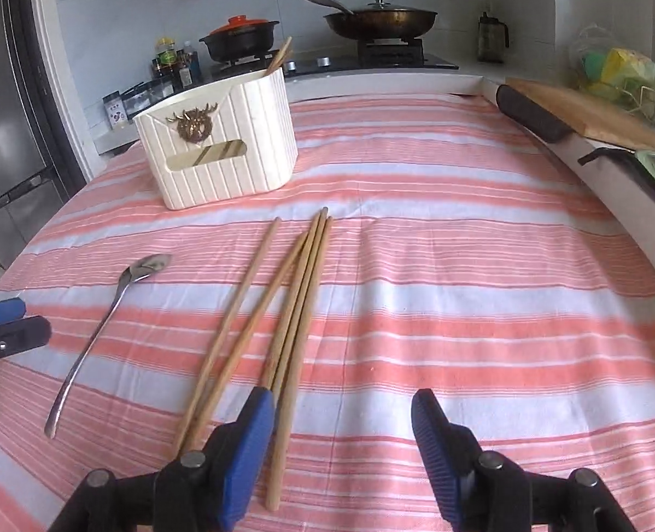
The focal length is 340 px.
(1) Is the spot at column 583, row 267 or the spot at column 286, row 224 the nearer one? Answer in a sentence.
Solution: The spot at column 583, row 267 is nearer the lens.
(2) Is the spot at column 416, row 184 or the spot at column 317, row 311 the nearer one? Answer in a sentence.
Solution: The spot at column 317, row 311 is nearer the lens.
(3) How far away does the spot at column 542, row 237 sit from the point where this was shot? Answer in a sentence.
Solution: The depth is 9.6 inches.
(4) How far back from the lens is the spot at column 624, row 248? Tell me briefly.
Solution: Roughly 8.7 inches from the viewpoint.
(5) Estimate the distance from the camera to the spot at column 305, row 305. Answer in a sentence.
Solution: It's about 8.7 inches away.
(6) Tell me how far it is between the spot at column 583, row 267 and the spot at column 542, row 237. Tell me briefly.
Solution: ~1.8 inches
